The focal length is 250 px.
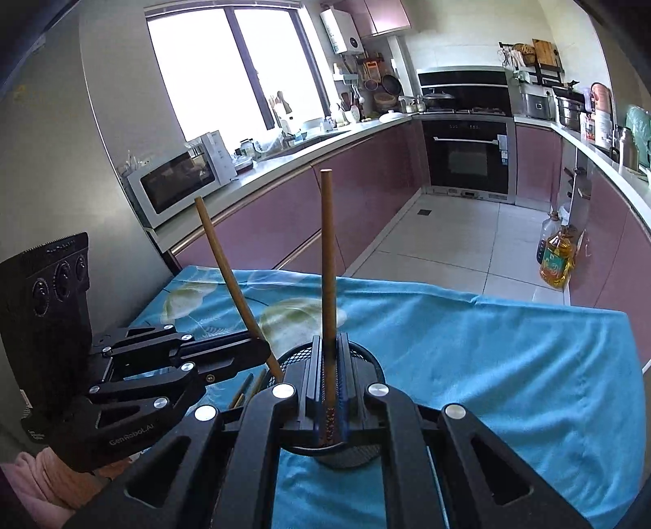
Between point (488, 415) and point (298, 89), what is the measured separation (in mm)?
2342

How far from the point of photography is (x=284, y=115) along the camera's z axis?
131.9cm

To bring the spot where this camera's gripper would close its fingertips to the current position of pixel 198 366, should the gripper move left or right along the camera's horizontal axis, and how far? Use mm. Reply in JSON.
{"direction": "left", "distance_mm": 70}

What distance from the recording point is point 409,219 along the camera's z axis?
1883 millimetres

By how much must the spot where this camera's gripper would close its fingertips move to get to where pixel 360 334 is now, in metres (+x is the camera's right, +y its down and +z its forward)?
(0.040, 0.027, 0.167)

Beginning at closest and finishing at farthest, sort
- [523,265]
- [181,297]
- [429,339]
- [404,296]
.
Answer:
[429,339]
[404,296]
[181,297]
[523,265]

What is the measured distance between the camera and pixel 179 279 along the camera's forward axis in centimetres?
56.7

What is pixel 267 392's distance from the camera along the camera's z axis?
0.075 meters

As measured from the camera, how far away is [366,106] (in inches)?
78.21

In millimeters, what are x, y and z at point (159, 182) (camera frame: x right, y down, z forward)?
(-628, -376, 732)

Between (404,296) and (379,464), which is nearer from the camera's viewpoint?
(379,464)

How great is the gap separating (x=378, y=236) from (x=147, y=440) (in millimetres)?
1720

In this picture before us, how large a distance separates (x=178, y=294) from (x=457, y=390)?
0.570 metres

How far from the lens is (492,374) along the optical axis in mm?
199

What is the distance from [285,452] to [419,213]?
2.049m

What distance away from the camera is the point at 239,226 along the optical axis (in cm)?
85.8

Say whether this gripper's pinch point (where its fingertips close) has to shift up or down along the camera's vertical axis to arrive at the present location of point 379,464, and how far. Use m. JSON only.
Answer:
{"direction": "down", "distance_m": 0.125}

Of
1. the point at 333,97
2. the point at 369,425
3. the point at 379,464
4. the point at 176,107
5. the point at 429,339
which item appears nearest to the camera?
the point at 369,425

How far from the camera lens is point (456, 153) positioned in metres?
1.726

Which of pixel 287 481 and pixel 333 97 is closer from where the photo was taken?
pixel 287 481

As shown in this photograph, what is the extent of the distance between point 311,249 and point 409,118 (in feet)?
5.095

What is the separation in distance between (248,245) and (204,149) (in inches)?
17.11

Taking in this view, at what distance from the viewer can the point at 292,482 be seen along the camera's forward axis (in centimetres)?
17.8

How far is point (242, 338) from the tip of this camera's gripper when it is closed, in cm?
5.2

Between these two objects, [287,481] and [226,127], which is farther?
[226,127]

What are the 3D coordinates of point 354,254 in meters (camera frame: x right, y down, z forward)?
(0.169, -0.162, 1.486)

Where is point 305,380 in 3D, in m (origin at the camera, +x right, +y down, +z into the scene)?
(-0.007, 0.035, 0.085)
